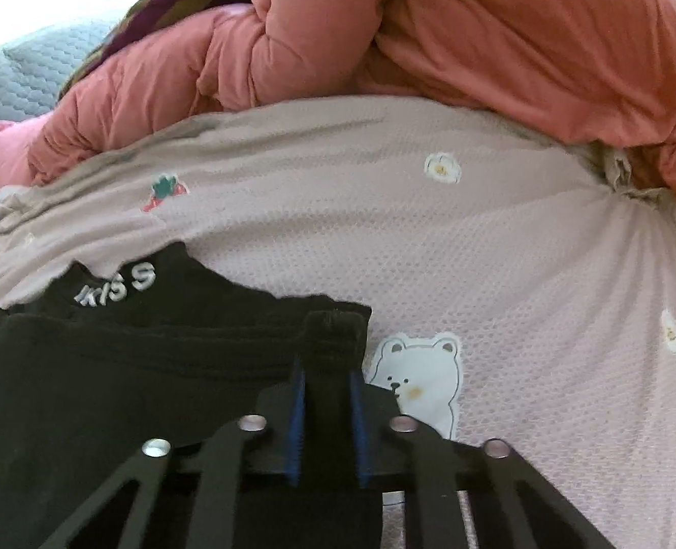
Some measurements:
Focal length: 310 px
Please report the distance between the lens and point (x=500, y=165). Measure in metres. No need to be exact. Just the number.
0.25
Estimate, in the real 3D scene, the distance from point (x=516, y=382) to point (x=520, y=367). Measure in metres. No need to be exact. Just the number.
0.01
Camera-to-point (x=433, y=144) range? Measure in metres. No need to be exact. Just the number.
0.27
